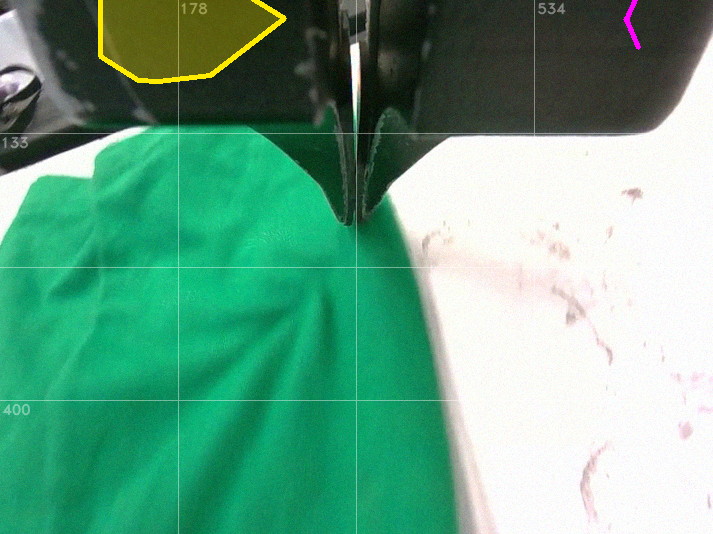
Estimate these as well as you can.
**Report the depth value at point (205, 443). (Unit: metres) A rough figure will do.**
0.12

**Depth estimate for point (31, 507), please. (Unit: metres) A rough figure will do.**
0.13

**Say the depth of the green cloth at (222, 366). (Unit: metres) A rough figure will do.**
0.14

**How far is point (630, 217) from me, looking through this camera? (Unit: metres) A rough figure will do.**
0.12

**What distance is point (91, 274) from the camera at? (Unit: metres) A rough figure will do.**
0.19

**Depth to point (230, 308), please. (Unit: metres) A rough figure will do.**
0.15

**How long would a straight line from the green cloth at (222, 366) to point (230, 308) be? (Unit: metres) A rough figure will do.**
0.02

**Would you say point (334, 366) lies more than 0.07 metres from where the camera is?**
yep

